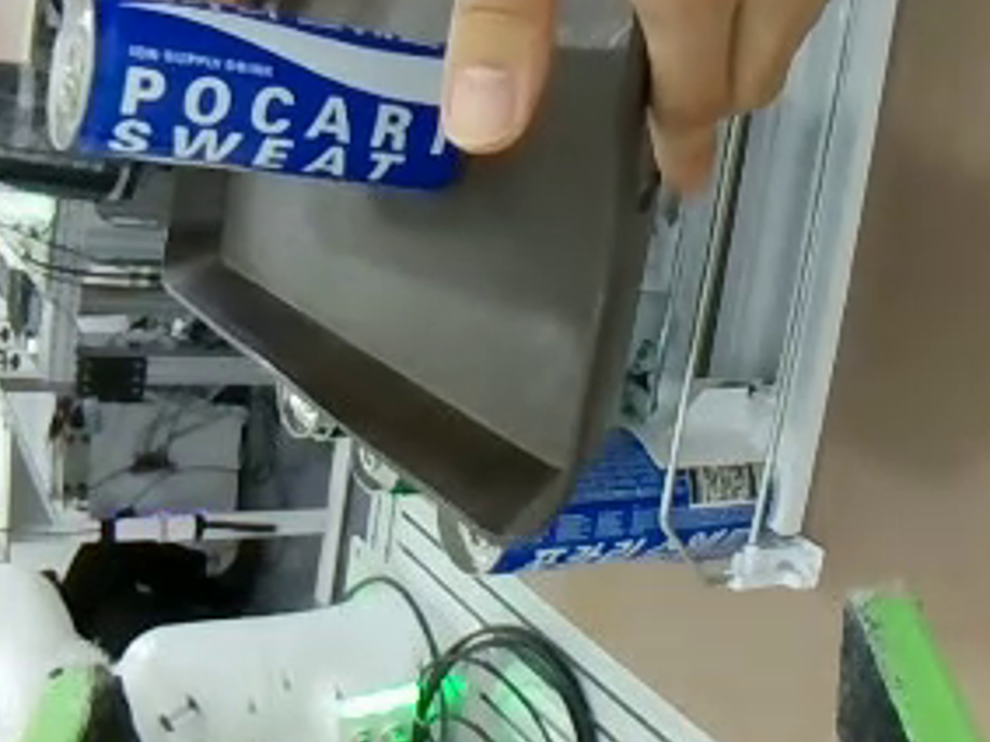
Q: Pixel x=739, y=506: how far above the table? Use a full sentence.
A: Relative to the table, the height of pixel x=739, y=506 is 29 mm.
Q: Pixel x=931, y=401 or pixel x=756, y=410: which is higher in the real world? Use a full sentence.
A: Of pixel x=931, y=401 and pixel x=756, y=410, pixel x=756, y=410 is higher.
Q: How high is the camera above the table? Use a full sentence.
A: The lens's height over the table is 381 mm.
